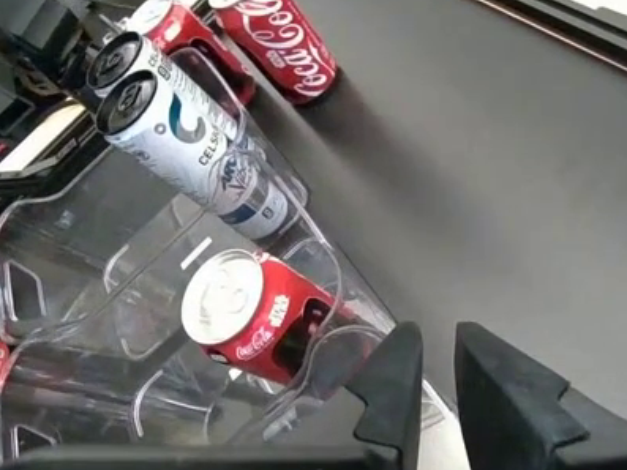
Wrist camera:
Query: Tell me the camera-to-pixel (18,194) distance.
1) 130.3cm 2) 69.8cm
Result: 2) 69.8cm
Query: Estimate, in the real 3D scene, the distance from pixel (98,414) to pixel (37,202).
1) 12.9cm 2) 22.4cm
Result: 2) 22.4cm
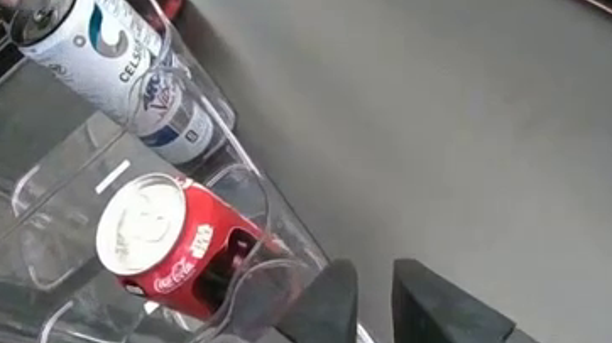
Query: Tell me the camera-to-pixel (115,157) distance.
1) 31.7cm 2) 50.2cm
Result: 2) 50.2cm
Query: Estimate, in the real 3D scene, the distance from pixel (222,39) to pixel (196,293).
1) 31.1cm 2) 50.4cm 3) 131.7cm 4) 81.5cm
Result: 1) 31.1cm
